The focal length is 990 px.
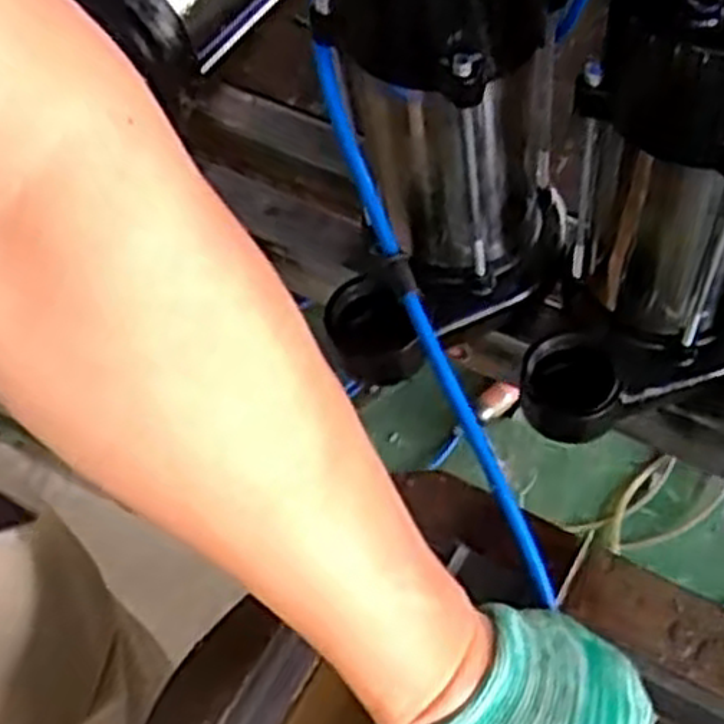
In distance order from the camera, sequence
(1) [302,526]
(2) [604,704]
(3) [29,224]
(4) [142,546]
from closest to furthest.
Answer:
(3) [29,224], (1) [302,526], (2) [604,704], (4) [142,546]

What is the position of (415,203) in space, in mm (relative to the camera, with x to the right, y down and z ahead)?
(30, -83, 527)

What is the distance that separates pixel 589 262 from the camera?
526 mm

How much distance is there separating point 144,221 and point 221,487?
0.090 m

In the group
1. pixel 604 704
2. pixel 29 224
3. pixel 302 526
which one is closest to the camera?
pixel 29 224

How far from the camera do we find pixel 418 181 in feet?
1.653

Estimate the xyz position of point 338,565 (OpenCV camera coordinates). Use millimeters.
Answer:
(-7, 71, 348)

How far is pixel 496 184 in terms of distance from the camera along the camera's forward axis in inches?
20.40

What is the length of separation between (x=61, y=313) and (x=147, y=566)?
3.757 ft

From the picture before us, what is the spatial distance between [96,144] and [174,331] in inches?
2.12

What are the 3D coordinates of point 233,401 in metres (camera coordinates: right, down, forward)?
(-0.037, 0.012, 0.312)

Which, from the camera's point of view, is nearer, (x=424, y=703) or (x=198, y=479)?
(x=198, y=479)

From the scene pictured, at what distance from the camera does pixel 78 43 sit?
0.918 feet

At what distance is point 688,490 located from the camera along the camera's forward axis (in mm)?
1322

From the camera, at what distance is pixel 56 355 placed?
0.986 ft

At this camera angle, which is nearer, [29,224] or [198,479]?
[29,224]

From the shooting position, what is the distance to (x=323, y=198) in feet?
2.197

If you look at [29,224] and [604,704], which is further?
[604,704]

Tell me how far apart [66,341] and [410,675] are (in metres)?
0.170

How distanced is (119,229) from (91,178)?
1.5cm

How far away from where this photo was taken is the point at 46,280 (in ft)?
0.939

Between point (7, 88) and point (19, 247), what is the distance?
0.041 meters

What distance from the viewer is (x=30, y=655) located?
593 millimetres
